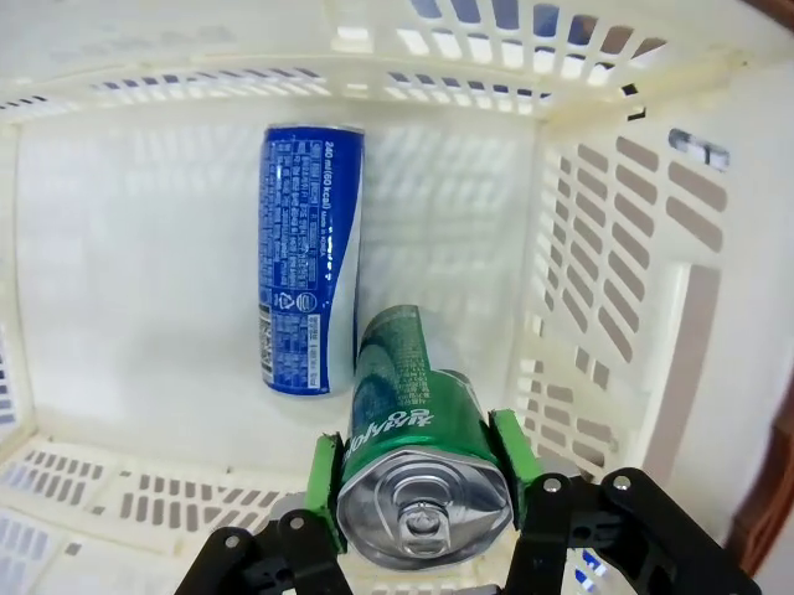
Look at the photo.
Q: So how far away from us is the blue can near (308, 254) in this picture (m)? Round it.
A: 0.20 meters or so.
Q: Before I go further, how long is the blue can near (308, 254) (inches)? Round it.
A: I'd put the blue can near (308, 254) at 5 inches.
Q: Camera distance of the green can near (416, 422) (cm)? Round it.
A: It's roughly 12 centimeters from the lens.
